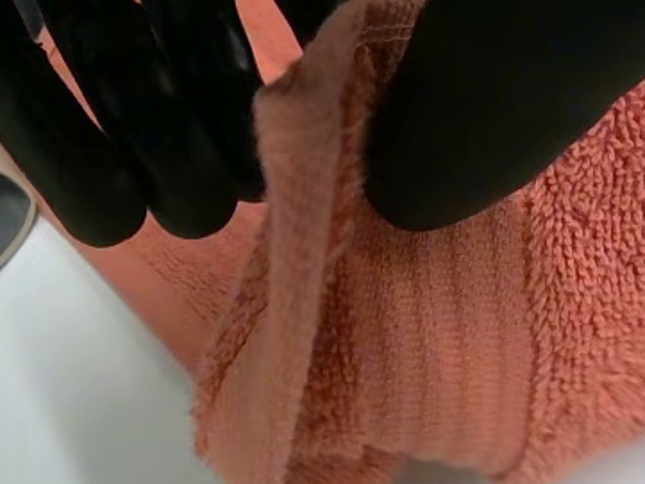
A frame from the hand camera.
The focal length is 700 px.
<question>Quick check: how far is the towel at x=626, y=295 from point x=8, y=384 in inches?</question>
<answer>7.9</answer>
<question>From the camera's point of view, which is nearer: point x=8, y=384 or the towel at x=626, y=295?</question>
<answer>towel at x=626, y=295</answer>
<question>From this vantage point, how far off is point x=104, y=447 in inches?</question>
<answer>8.5</answer>
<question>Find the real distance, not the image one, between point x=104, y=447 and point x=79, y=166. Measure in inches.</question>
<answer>5.2</answer>
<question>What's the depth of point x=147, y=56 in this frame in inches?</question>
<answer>4.6</answer>
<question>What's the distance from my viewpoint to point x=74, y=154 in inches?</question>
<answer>4.4</answer>
